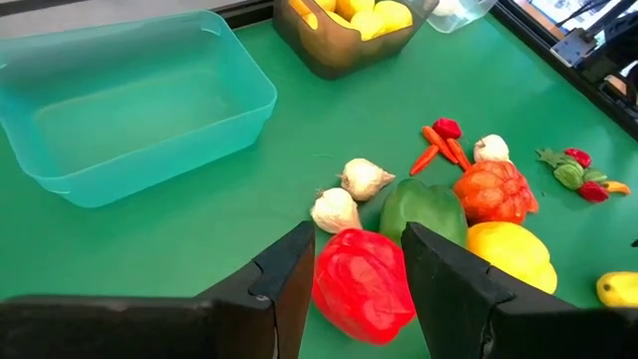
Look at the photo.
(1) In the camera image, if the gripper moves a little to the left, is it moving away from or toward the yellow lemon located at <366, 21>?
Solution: Away from.
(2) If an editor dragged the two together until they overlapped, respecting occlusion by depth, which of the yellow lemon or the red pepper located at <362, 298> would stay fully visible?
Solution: The red pepper.
